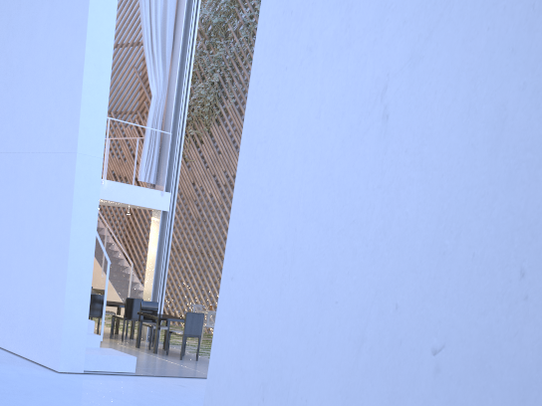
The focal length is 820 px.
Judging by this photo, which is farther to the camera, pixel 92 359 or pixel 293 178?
pixel 92 359

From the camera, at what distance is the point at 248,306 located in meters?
1.11

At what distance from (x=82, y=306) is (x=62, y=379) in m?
0.55

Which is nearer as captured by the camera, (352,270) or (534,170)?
(534,170)

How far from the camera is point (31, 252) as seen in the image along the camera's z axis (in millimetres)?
6056

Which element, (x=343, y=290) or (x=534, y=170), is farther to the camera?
(x=343, y=290)

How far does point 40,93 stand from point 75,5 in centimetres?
61

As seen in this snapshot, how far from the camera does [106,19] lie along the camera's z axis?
229 inches

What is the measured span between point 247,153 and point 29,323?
5188 mm

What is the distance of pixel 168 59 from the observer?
8.49m

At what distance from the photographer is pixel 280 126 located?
3.68 ft

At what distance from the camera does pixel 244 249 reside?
1138 mm

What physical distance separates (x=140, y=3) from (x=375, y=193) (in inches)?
299

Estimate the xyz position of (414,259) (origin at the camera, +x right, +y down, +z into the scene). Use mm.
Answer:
(151, 58, 924)

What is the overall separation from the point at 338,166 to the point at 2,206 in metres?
5.83

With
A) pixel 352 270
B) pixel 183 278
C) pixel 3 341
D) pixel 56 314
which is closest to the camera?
pixel 352 270

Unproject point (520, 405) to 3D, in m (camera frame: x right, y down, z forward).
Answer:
(0.24, 0.18, 0.79)

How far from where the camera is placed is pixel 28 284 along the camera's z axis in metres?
6.05

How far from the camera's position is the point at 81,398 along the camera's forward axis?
481 cm

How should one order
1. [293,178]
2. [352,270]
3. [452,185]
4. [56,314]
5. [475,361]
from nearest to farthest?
[475,361], [452,185], [352,270], [293,178], [56,314]

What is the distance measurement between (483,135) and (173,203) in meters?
7.64

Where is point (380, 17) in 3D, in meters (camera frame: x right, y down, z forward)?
(0.11, -0.18, 1.03)

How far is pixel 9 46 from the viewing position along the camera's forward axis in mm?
6573
